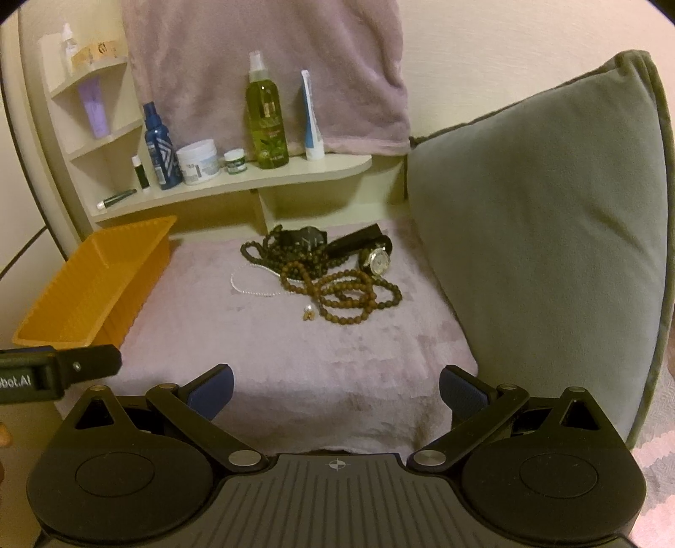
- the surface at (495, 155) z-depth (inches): 9.4
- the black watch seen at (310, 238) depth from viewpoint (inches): 15.9
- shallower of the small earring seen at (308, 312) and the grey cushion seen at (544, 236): grey cushion
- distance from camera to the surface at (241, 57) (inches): 13.6
